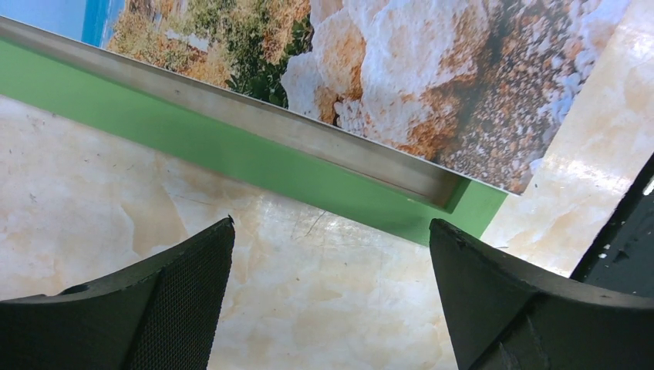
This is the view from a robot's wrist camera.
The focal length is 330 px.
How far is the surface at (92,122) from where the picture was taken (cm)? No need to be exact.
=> 15 cm
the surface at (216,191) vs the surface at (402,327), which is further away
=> The surface at (402,327)
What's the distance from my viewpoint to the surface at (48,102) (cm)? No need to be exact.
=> 15 cm
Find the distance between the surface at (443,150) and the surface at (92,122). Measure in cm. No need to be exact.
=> 16 cm
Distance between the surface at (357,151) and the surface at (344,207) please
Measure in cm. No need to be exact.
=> 3 cm
